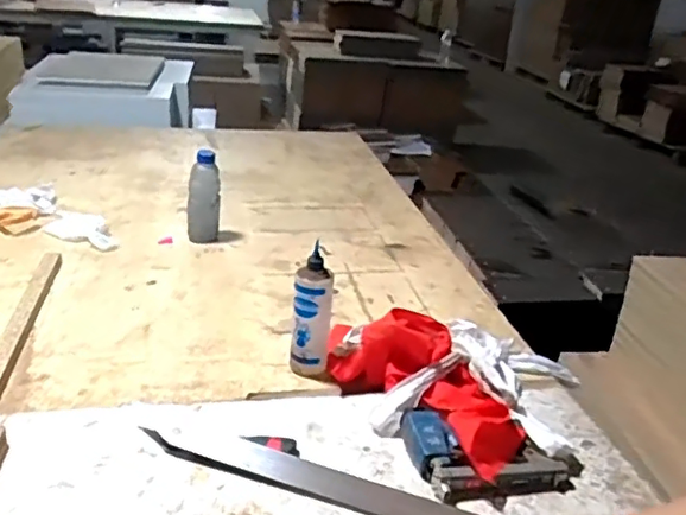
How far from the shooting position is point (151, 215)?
1.66 m

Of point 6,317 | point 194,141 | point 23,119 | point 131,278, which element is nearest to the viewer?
point 6,317

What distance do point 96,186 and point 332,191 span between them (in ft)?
2.09

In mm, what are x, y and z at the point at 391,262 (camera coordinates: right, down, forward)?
(107, 12, 1503)

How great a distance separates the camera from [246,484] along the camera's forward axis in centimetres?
84.8

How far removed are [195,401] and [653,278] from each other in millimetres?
990

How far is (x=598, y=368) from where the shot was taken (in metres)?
1.54

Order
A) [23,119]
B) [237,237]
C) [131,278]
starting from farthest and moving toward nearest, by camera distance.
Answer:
[23,119]
[237,237]
[131,278]

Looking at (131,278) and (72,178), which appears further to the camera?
(72,178)

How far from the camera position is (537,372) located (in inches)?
44.65

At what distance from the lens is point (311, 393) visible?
104.6cm

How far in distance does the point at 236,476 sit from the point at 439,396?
31.8 centimetres

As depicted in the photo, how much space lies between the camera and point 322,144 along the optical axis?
2.40 metres

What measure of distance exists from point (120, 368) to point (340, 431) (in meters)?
0.37

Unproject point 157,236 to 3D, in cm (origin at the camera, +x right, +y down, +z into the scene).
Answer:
(-41.9, -4.7, 152.1)

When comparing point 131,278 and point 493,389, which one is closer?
point 493,389

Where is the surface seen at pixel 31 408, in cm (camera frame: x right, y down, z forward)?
(-44.2, 21.5, 95.6)

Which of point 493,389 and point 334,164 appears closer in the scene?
point 493,389

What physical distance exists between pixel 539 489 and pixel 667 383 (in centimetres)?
72.0

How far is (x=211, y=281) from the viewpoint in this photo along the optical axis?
1369mm

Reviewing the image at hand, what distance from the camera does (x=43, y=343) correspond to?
1105mm

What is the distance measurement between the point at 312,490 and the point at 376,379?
0.823ft

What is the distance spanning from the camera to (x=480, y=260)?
6.495 ft
